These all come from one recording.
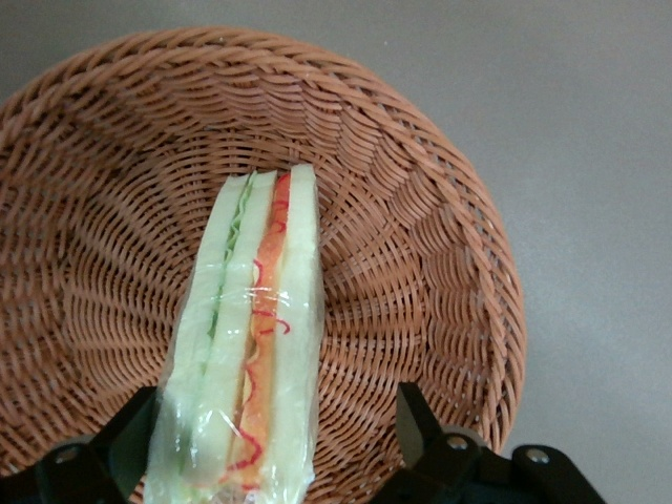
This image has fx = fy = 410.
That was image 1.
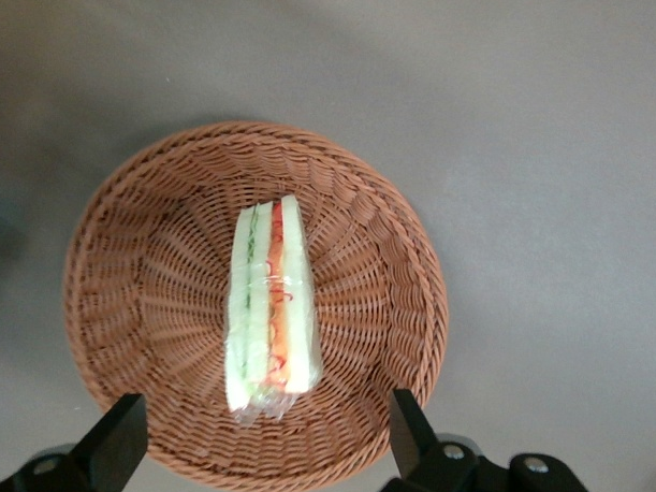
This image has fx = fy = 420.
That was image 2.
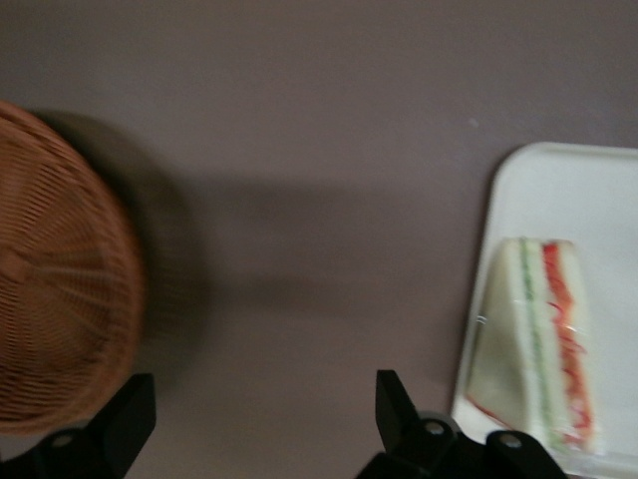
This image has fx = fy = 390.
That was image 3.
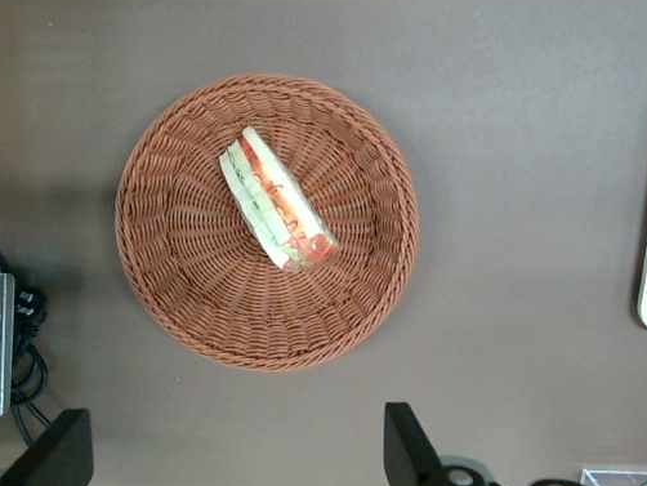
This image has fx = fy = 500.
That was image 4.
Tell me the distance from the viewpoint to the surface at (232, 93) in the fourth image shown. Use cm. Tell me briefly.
It's roughly 45.3 centimeters from the lens.
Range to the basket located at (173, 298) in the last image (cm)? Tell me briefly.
Maybe 51.6 centimeters.
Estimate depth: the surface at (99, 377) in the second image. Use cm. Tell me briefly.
The depth is 33.2 centimeters.
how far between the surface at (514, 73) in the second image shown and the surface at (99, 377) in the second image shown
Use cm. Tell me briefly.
Looks like 40.4 centimeters.
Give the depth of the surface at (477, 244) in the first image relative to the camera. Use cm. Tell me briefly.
I'd estimate 17.6 centimeters.
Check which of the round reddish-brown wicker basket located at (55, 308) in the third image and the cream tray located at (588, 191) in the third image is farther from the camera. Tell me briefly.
The round reddish-brown wicker basket sits farther back.
